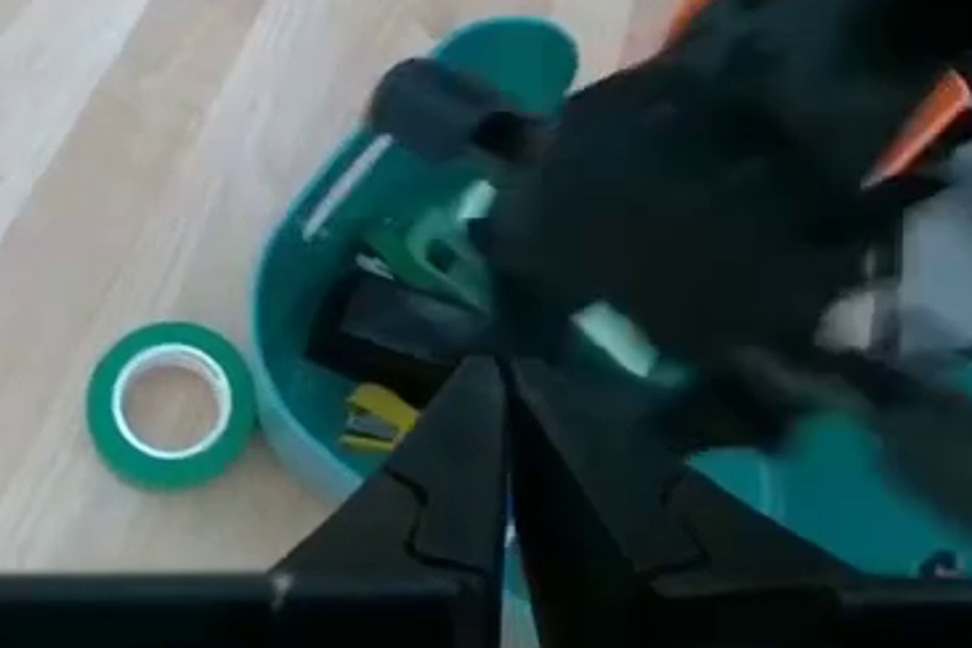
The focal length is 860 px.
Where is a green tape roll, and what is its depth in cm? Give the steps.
Location: (176, 343)
Edge pixels: (169, 322), (169, 487)
Apparent size = 487 − 322 = 165 px
Actual size ≈ 6.1 cm
Distance = focal length × actual size ÷ apparent size = 860 × 6.1 ÷ 165 = 31.8 cm
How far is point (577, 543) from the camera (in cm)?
7.6
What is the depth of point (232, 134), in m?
0.396
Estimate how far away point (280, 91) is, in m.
0.413
